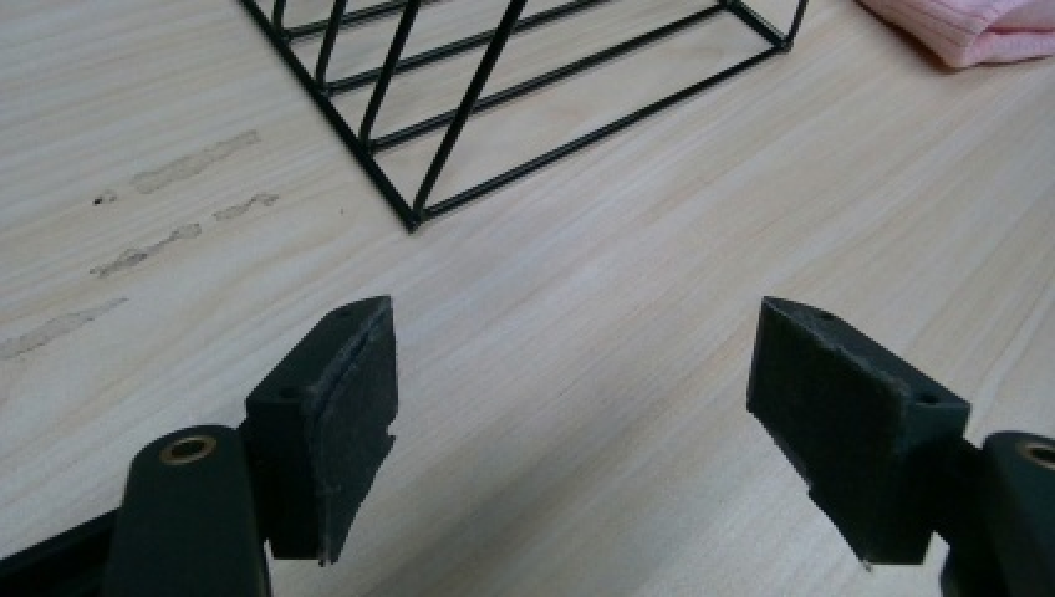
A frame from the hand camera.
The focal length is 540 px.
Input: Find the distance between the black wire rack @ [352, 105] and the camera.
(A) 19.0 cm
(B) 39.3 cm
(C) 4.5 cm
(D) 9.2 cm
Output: A
